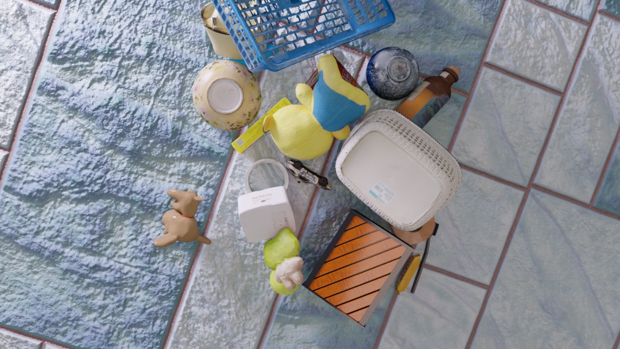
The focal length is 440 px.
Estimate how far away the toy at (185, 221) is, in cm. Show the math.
Edge pixels: (170, 188), (170, 244)
True size: about 11.4 cm
Size in the image = 244 - 188 = 56 px
Depth = focal length * true size / size in the image = 440 * 11.4 / 56 = 89.6 cm
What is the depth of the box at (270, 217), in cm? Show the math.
Edge pixels: (239, 221), (291, 207)
True size: about 11.1 cm
Size in the image = sqrt((291 - 239)^2 + (221 - 207)^2) = 54 px
Depth = focal length * true size / size in the image = 440 * 11.1 / 54 = 90.4 cm
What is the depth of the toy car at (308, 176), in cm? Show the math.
Edge pixels: (285, 161), (330, 190)
True size: about 11.3 cm
Size in the image = sqrt((330 - 285)^2 + (190 - 161)^2) = 54 px
Depth = focal length * true size / size in the image = 440 * 11.3 / 54 = 92.1 cm
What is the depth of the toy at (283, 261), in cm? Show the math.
Edge pixels: (279, 231), (290, 294)
True size: about 12.7 cm
Size in the image = sqrt((290 - 279)^2 + (294 - 231)^2) = 64 px
Depth = focal length * true size / size in the image = 440 * 12.7 / 64 = 87.3 cm
